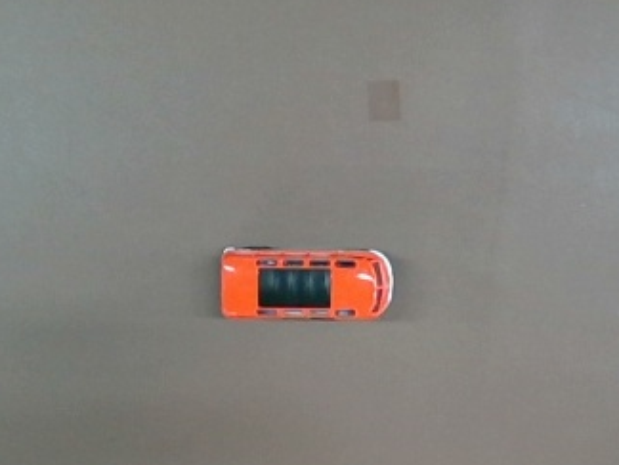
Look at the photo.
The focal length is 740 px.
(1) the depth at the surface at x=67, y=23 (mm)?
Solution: It's 578 millimeters away.
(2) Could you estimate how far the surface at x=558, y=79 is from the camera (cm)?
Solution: It's about 55.3 centimeters away.
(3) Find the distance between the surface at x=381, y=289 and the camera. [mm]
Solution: I'd say 528 millimeters.
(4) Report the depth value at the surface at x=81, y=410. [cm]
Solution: Close to 58.9 centimeters.
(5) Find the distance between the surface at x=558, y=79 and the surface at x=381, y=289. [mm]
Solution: ~210 millimeters
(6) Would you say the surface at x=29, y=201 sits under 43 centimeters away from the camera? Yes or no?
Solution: no
